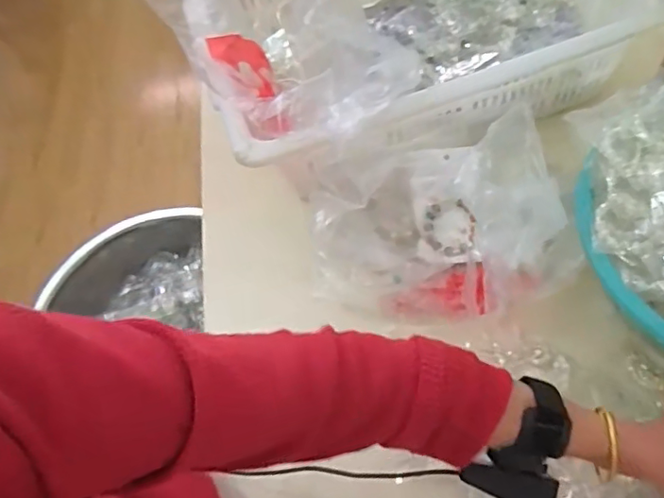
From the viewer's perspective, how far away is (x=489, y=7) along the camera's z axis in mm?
674

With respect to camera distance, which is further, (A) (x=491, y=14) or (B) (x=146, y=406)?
(A) (x=491, y=14)

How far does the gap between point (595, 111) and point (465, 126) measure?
156mm

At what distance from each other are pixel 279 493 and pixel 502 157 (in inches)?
14.30

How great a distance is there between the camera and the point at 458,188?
568mm

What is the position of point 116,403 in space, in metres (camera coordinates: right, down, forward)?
(-0.085, 0.064, 0.247)

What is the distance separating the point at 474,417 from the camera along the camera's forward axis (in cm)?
32.7

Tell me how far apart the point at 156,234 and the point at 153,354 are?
75.5cm

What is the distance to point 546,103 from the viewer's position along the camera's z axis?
62.0 centimetres

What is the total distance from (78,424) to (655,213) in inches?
16.40

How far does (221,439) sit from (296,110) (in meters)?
0.30

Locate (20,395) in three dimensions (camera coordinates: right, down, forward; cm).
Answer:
(-10.9, 5.3, 22.3)

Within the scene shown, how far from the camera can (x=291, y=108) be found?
1.629 feet

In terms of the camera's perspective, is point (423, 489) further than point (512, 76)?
No

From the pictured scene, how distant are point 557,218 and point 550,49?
0.21 m

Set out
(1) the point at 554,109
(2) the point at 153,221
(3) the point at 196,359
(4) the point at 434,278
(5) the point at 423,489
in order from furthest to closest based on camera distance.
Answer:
(2) the point at 153,221 → (1) the point at 554,109 → (4) the point at 434,278 → (5) the point at 423,489 → (3) the point at 196,359

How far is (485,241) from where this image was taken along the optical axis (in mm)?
409

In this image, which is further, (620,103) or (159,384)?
(620,103)

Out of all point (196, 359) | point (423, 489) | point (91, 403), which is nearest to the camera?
point (91, 403)

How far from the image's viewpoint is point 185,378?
26.6 cm

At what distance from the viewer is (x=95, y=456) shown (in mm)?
244

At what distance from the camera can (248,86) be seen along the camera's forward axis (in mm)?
569

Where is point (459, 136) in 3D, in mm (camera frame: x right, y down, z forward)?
(152, -132, 614)
